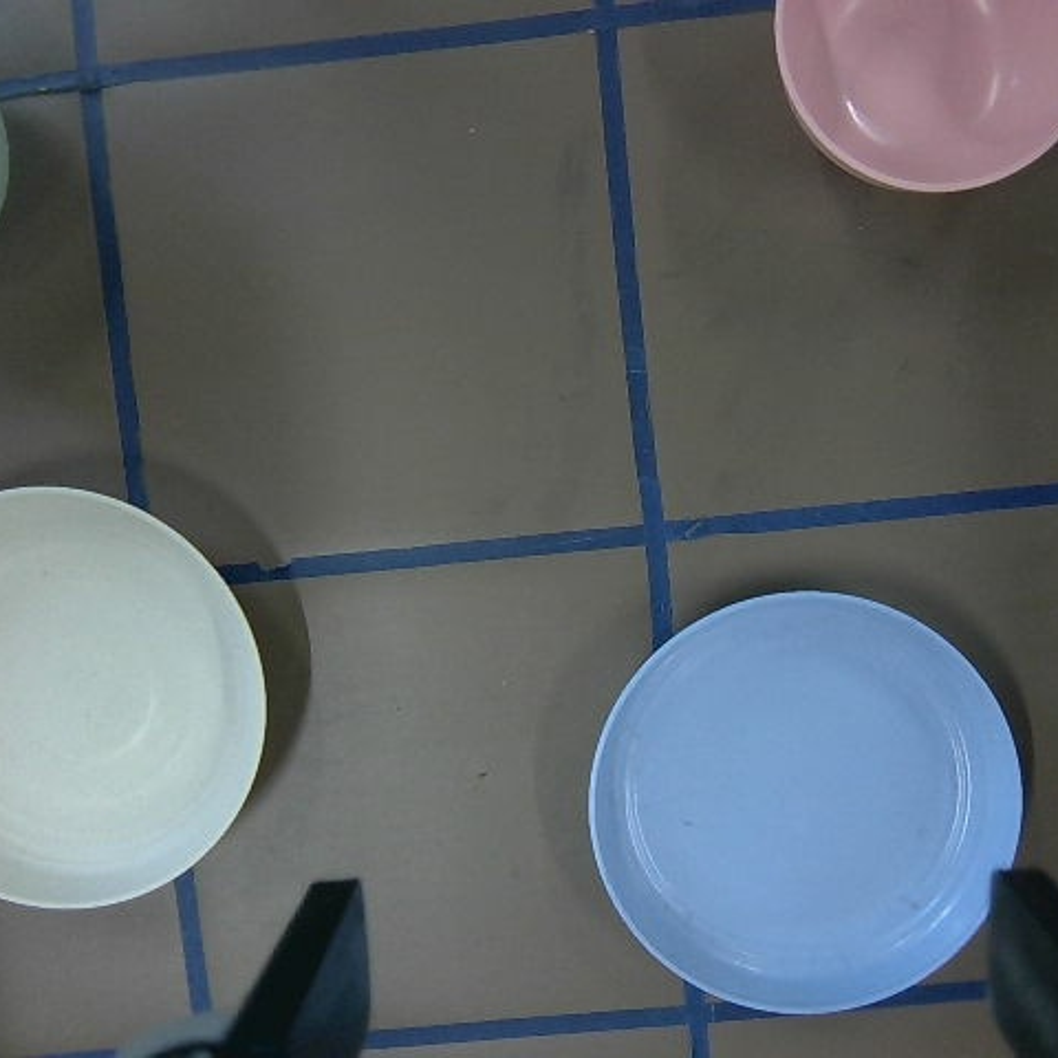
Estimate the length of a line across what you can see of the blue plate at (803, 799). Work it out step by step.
Real size: about 20.3 cm
Opposite edges: (709, 993), (900, 610)
Size in the image = sqrt((900 - 709)^2 + (993 - 610)^2) = 428 px
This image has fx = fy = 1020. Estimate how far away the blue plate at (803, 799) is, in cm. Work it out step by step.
Distance = focal length * real size / size in the image = 1020 * 20.3 / 428 = 48.4 cm
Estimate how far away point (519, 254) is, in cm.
48.0
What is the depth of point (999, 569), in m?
0.486
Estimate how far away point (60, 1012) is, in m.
0.510
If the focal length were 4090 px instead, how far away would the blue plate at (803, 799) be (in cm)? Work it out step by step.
Distance = focal length * real size / size in the image = 4090 * 20.3 / 428 = 194.0 cm
